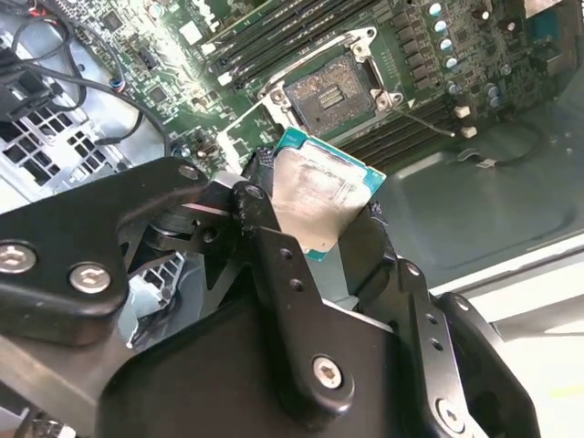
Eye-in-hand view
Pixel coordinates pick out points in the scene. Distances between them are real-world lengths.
spatial distance the point at [416, 228] to the point at [276, 71]	16.1 centimeters.
spatial distance the point at [536, 120] to the point at [212, 157]	26.7 centimeters.
spatial distance the point at [571, 140] to the point at [119, 107]	35.0 centimeters.
camera-to-point at [276, 71] distance	28.2 centimeters.
